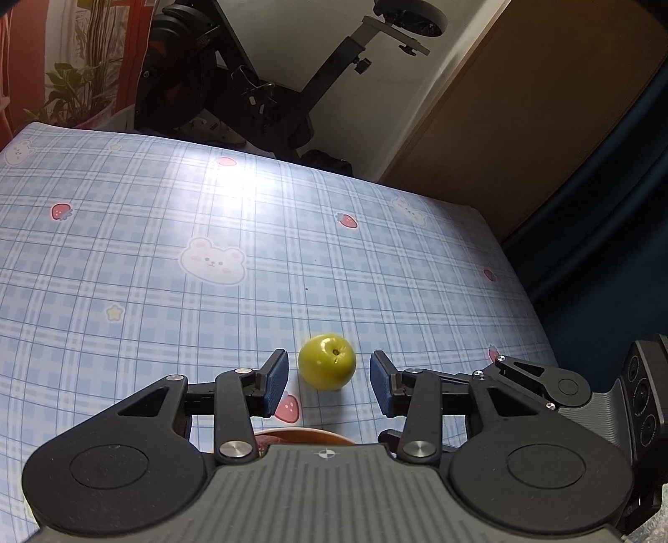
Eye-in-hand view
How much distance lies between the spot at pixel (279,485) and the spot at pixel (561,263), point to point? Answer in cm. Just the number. 67.8
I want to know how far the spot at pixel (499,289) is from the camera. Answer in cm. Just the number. 45.6
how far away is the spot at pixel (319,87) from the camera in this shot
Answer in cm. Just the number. 81.8
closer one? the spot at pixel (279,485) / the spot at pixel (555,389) spot at pixel (279,485)
